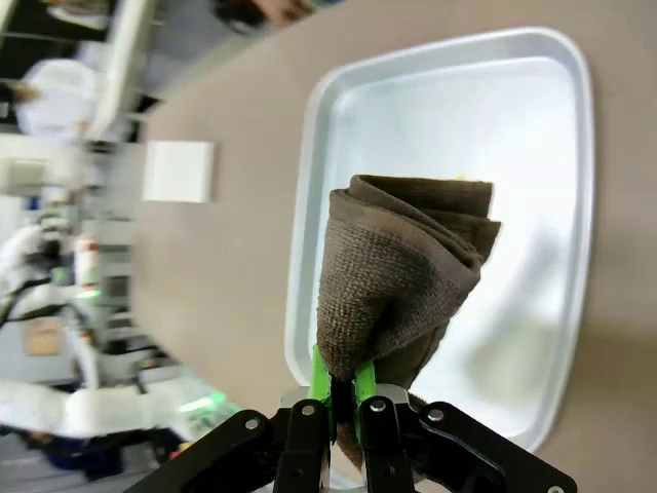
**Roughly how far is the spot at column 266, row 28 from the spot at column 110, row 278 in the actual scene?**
184.7 cm

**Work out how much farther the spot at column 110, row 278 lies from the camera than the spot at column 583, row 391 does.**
187.2 cm

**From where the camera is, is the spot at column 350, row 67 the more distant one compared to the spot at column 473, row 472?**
yes

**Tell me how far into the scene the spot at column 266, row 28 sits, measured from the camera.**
200.3 cm

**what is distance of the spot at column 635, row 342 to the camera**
20.2 cm

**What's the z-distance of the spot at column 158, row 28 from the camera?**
321.6 cm

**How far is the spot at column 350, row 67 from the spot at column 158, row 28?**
405.1 cm

